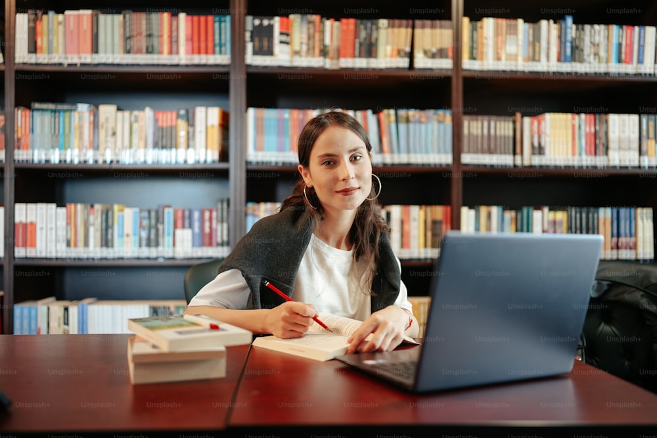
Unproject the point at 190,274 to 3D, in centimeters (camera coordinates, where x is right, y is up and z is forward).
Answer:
(-46, -18, 180)

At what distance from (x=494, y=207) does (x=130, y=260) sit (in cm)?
176

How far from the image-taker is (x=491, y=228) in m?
2.63

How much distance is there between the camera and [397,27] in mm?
2564

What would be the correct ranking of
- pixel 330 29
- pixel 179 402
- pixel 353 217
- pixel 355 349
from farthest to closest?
pixel 330 29, pixel 353 217, pixel 355 349, pixel 179 402

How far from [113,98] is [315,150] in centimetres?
168

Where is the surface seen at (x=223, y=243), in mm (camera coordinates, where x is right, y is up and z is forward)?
(-500, -115, 2572)

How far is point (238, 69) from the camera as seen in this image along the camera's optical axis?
2512 mm

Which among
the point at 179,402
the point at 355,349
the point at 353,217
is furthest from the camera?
the point at 353,217

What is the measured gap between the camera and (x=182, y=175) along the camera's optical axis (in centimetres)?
284

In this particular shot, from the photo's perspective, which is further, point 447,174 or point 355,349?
point 447,174

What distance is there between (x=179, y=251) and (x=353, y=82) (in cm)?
119

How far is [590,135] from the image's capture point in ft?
8.66

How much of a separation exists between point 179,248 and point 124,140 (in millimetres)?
570

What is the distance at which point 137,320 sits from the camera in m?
1.00

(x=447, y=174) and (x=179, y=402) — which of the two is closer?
(x=179, y=402)

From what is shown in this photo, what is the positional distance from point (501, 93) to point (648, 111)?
0.74 m

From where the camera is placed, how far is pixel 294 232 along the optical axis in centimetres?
158

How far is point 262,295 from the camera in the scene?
1.57 meters

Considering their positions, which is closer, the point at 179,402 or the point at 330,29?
the point at 179,402

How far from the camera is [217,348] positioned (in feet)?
2.94

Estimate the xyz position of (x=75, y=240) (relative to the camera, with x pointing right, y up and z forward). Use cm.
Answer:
(-119, -10, 255)

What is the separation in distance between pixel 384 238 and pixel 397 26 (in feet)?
4.34
